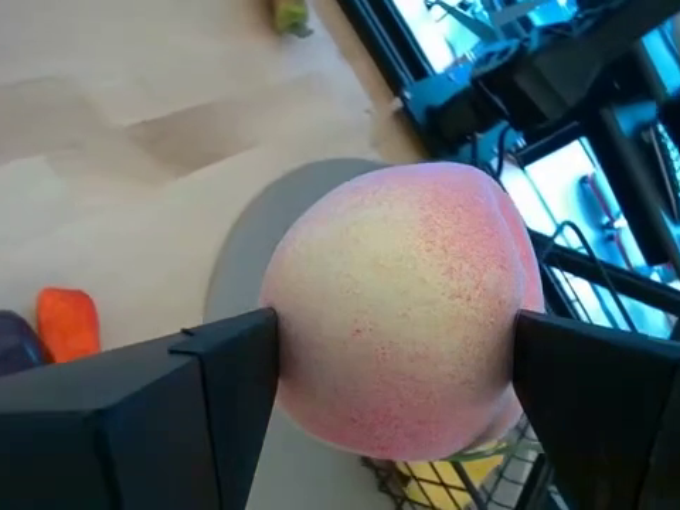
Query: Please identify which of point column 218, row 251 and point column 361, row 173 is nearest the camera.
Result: Point column 218, row 251.
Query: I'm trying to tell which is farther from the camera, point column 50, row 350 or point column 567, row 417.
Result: Point column 50, row 350.
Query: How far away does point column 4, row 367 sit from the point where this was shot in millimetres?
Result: ~222 mm.
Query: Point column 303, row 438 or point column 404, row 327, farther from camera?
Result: Point column 303, row 438.
